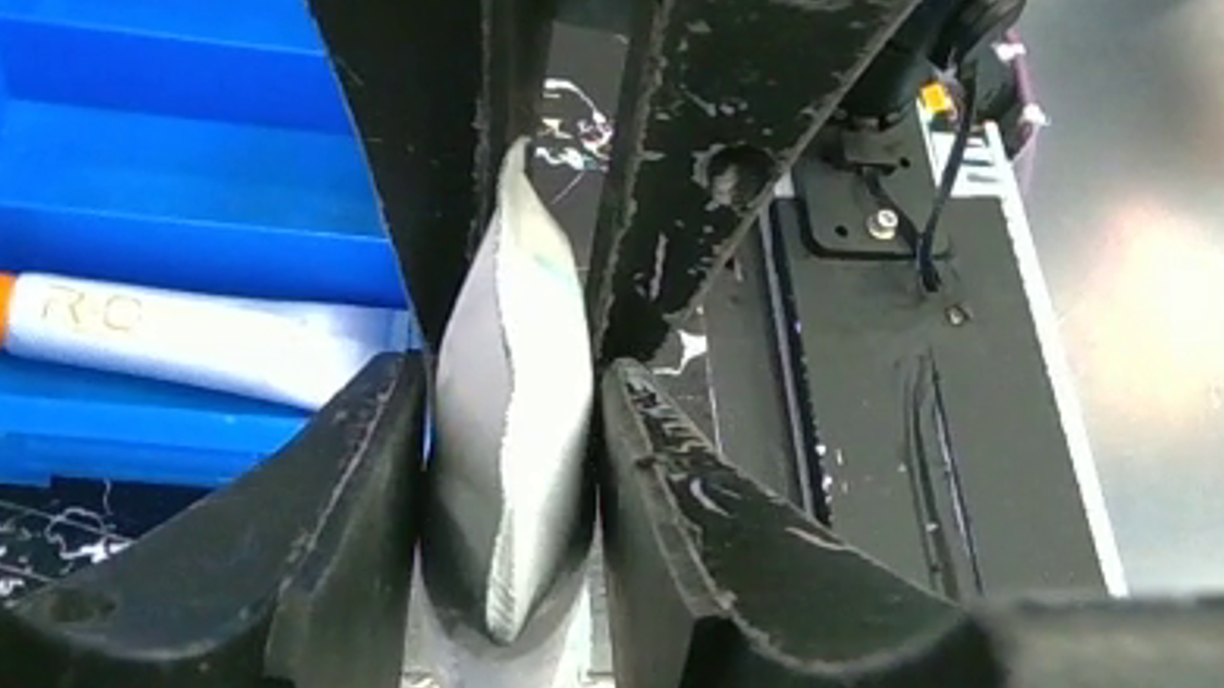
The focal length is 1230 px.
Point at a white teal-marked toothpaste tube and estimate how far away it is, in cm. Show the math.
Location: (255, 347)
Opposite edges: (176, 377), (184, 292)
Span in pixels = √((184 − 176)² + (377 − 292)²) = 85 px
Real span ≈ 3.2 cm
Distance from the camera = focal length × real span / span in pixels = 1230 × 3.2 / 85 = 46.3 cm
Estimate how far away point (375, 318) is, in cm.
50.0
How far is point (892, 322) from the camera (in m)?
0.56
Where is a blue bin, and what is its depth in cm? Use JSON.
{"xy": [123, 117], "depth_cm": 53.3}
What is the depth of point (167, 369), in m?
0.46
